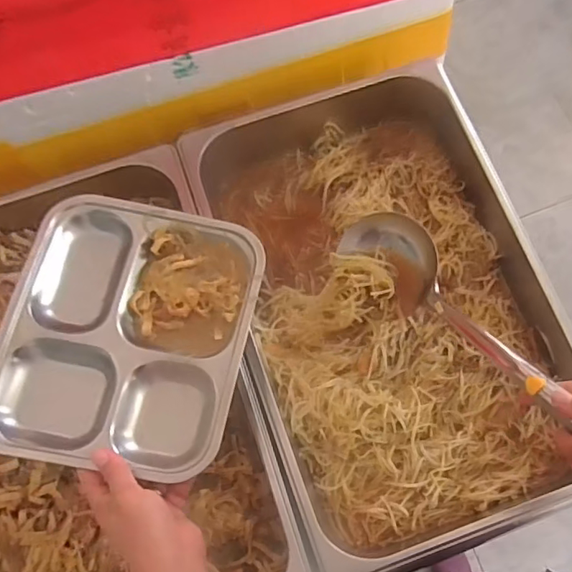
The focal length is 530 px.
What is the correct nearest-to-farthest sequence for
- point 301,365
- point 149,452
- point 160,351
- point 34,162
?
point 149,452
point 160,351
point 301,365
point 34,162

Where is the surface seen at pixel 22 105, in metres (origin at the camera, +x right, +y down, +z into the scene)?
(-0.260, -0.169, 0.638)

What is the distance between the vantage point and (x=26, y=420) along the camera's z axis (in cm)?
47.6

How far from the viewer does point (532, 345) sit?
564mm

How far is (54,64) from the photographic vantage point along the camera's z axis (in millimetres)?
607

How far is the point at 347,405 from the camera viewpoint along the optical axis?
542 mm

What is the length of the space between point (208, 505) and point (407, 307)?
288mm

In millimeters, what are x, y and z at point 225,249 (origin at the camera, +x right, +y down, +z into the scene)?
(-53, -28, 540)

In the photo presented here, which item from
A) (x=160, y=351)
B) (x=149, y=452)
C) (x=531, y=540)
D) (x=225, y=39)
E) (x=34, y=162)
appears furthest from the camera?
(x=531, y=540)

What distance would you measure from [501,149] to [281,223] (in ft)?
4.02

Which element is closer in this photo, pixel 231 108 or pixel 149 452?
pixel 149 452

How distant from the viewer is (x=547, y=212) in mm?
1573

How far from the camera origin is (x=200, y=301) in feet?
1.67

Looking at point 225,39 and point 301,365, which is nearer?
point 301,365

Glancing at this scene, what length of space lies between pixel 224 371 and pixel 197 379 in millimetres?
24

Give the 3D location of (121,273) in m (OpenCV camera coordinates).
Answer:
(-0.150, -0.004, 0.541)

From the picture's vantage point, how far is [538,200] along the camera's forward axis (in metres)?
1.60

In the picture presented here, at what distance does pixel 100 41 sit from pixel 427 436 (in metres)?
0.51

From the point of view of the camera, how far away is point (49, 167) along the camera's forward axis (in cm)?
70.2

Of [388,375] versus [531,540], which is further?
[531,540]

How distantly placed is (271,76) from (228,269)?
0.28m

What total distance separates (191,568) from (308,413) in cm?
20.5

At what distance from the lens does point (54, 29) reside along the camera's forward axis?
1.912 feet
